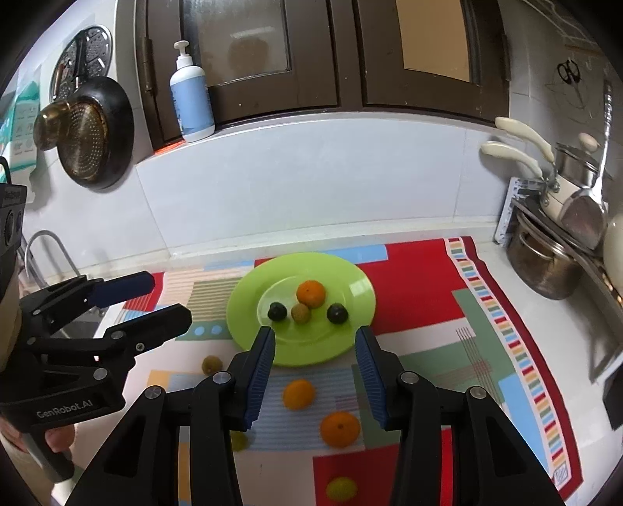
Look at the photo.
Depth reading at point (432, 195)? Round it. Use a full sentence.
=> The camera's distance to point (432, 195) comes out to 39 centimetres.
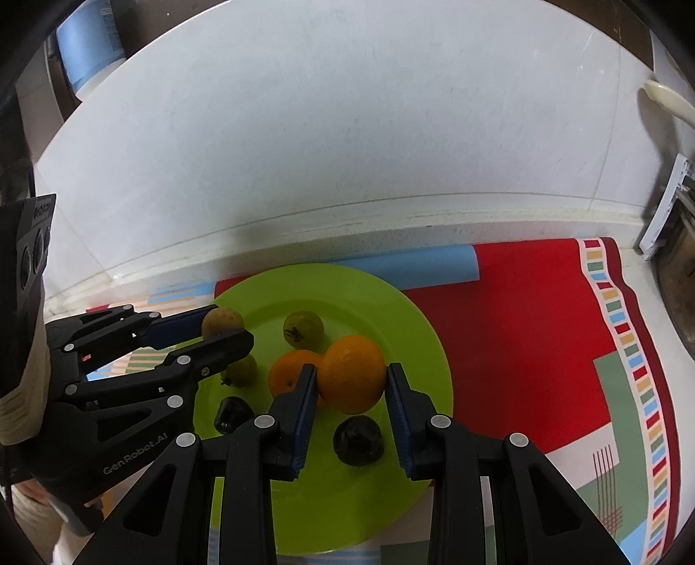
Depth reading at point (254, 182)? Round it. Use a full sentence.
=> The camera's distance to point (254, 182) comes out to 18 centimetres.
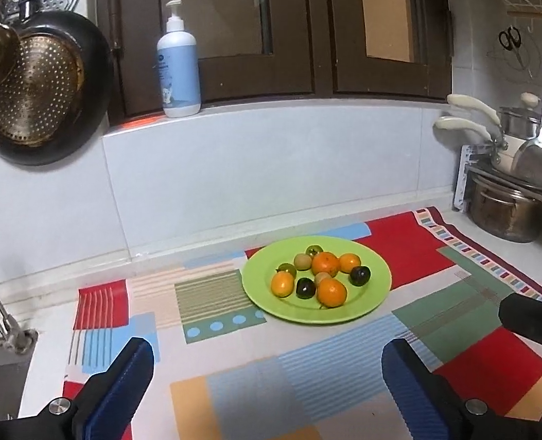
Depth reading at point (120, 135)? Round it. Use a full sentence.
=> The camera's distance to point (120, 135) comes out to 41 centimetres.
